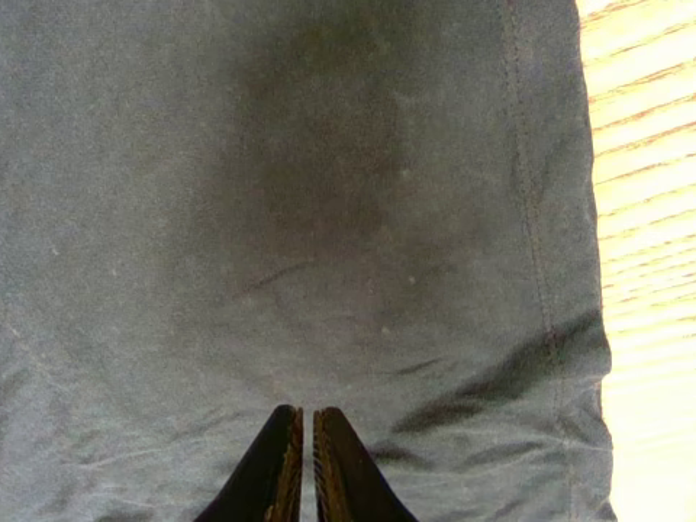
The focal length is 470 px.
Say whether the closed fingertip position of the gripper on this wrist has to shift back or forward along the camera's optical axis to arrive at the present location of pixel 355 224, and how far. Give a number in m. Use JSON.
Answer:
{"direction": "forward", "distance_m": 0.071}

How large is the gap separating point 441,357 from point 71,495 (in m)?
0.192

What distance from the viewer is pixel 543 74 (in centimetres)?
14.8

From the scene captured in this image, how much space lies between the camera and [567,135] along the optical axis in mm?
158

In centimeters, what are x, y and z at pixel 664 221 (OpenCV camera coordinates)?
(11.1, -1.4, 17.5)

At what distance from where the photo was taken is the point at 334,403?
204 mm

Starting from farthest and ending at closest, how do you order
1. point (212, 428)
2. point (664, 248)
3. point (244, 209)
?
1. point (212, 428)
2. point (664, 248)
3. point (244, 209)

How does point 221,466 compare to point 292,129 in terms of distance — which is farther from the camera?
point 221,466

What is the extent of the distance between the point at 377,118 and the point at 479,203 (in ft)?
0.153

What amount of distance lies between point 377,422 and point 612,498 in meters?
0.133

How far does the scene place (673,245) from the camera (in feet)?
0.592

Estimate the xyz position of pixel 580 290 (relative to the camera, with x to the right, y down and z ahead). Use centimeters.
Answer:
(8.8, 1.1, 18.6)

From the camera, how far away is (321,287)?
177mm

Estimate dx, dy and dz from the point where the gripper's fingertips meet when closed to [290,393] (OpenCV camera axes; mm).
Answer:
(-16, 22, 105)

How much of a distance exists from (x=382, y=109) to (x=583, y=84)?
0.204ft

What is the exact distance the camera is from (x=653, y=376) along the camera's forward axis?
21.0cm

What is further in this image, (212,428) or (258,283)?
(212,428)

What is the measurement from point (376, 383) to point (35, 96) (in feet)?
0.533

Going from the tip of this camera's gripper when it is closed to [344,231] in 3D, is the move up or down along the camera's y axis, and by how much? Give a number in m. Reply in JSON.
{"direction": "up", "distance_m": 0.045}

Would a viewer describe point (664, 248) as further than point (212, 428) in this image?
No

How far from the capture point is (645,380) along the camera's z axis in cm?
21.0

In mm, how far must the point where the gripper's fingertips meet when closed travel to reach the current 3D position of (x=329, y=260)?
85

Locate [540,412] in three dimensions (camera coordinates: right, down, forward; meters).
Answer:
(0.084, 0.067, 0.215)

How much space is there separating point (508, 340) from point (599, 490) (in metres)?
0.113

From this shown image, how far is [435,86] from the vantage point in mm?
147

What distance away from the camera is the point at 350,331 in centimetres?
18.7

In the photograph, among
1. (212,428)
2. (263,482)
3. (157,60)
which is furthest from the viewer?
(212,428)
